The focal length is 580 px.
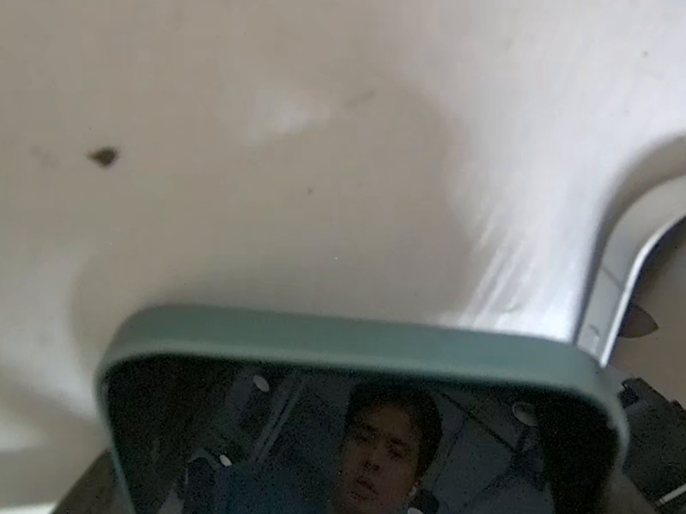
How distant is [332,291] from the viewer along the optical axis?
3.83 inches

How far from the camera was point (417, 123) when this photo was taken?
81mm

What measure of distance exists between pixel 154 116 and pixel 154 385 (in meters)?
0.04

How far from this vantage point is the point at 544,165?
9.5 centimetres

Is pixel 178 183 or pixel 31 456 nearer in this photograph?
pixel 178 183

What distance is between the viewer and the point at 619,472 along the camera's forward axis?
8.3 centimetres

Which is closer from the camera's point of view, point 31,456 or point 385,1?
point 385,1

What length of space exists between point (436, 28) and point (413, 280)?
0.142ft

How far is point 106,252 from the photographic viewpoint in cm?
7.9

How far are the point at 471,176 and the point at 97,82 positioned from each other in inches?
2.21

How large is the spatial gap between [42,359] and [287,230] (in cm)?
3.8

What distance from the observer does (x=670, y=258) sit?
108mm

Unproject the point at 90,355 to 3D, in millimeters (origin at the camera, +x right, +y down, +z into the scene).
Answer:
(-37, 13, 88)

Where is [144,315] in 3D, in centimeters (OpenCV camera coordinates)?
(-2.8, 0.7, 8.5)

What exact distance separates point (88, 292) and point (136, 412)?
0.061ft

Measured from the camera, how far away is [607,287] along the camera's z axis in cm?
11.2

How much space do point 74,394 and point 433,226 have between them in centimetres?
6.0

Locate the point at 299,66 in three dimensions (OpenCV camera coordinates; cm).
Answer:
(-0.5, -2.3, 7.0)

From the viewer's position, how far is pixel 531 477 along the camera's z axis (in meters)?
0.09

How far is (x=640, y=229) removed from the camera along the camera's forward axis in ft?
0.33
